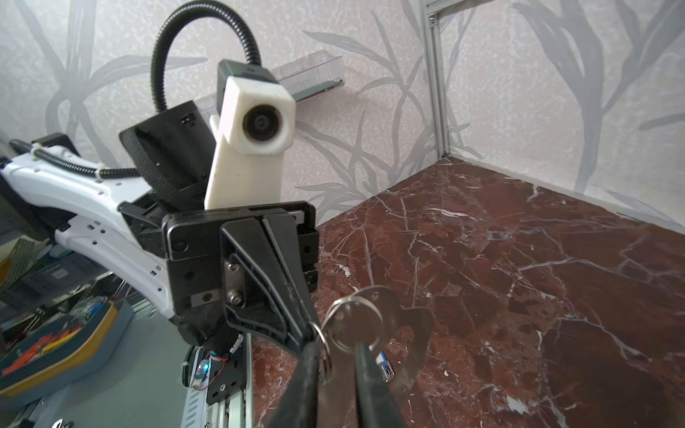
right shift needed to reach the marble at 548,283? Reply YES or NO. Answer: YES
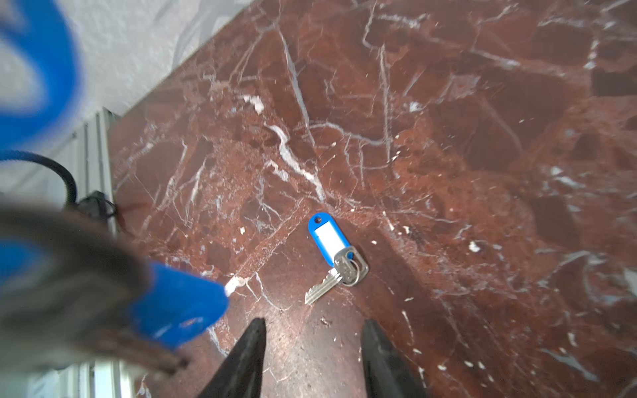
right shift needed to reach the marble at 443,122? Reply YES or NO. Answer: YES
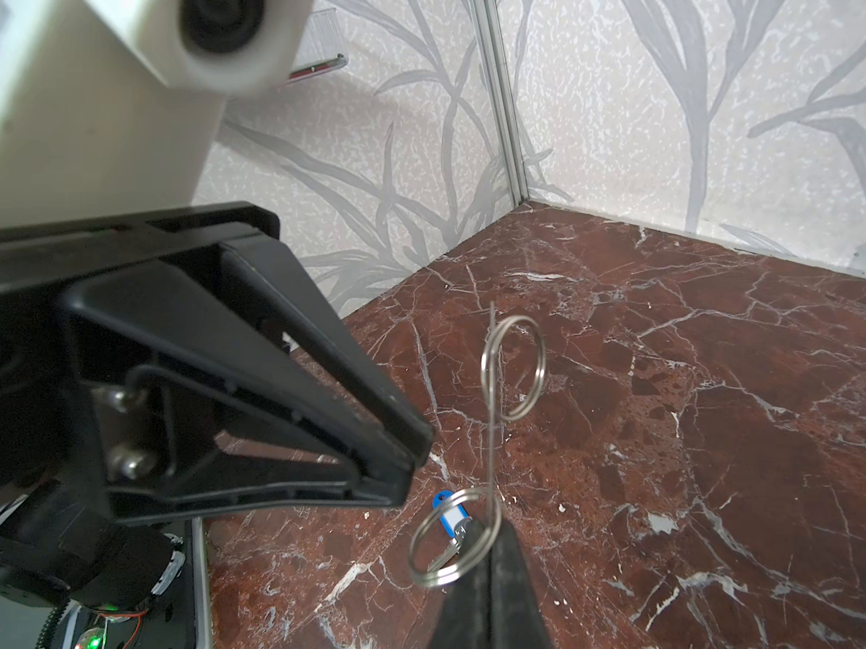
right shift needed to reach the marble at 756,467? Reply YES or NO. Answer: YES
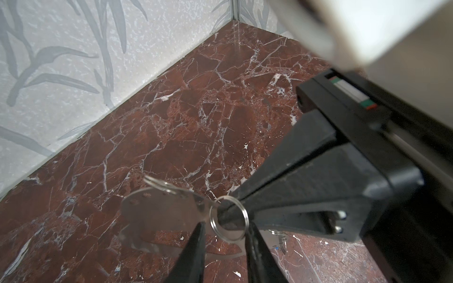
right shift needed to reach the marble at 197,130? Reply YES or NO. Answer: NO
